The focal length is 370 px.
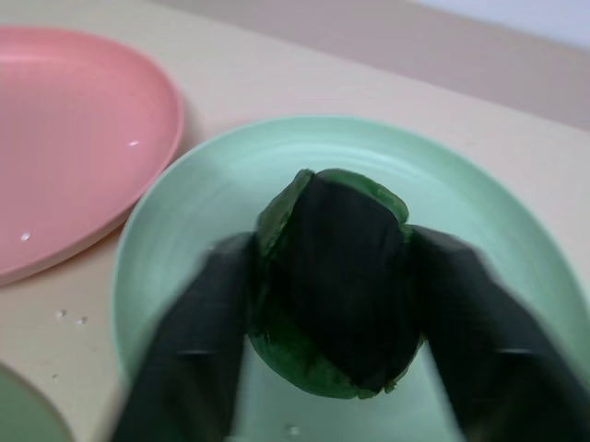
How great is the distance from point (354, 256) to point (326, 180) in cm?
2.1

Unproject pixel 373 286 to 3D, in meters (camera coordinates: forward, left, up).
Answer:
(0.084, -0.019, -0.015)

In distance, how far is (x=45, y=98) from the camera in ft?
0.75

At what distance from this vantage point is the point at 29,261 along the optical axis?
143mm

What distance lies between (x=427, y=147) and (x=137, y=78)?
7.31 inches

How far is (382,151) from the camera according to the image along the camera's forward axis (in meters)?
0.22

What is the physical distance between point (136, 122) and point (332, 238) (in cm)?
17.7

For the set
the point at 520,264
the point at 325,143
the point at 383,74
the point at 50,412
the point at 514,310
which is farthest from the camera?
the point at 383,74

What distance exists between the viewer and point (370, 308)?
0.08 m

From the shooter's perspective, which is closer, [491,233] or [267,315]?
[267,315]

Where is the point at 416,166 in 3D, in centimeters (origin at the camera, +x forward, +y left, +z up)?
(21.5, -7.4, 3.2)

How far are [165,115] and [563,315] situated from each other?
221 millimetres

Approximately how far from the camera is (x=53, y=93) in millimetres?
233

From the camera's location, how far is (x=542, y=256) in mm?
173

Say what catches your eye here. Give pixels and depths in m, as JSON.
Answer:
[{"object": "dark green ball", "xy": [334, 277], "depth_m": 0.084}]

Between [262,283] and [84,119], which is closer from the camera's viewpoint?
[262,283]

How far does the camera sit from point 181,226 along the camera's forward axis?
16.7 centimetres

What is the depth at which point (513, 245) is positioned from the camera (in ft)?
0.59
